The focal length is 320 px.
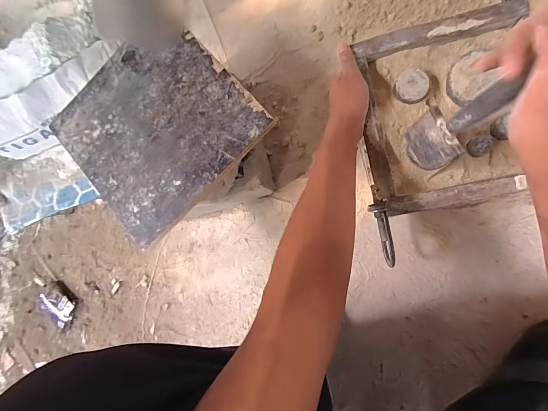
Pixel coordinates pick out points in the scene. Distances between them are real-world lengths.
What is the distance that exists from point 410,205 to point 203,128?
292mm

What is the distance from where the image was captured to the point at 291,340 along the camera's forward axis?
0.719 ft

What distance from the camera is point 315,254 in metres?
0.276

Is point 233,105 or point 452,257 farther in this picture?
point 452,257

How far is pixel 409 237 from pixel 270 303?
0.353 meters

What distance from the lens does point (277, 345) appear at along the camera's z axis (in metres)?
0.214

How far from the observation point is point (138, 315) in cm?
64.5

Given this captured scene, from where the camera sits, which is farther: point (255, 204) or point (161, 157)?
point (255, 204)

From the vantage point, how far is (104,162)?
471mm

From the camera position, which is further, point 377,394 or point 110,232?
point 110,232

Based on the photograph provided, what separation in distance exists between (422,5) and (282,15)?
0.242 metres

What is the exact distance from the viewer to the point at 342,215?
0.322 m

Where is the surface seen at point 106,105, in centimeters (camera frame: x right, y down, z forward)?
(-23.3, -14.1, 47.5)

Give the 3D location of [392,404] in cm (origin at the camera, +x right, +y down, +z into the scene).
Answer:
(19.6, 32.9, 50.7)

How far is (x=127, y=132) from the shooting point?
0.462m

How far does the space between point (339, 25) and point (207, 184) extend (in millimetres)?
376

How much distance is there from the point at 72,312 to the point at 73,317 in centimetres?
1.1

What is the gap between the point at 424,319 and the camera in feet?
1.666

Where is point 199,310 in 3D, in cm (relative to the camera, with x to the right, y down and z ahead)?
(-13.5, 19.6, 60.8)

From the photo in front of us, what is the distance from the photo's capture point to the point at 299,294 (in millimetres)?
252

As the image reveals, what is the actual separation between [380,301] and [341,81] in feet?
1.176

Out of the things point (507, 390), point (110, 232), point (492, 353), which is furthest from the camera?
point (110, 232)

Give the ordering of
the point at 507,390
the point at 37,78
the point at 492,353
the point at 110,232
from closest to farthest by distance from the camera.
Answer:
1. the point at 507,390
2. the point at 492,353
3. the point at 37,78
4. the point at 110,232
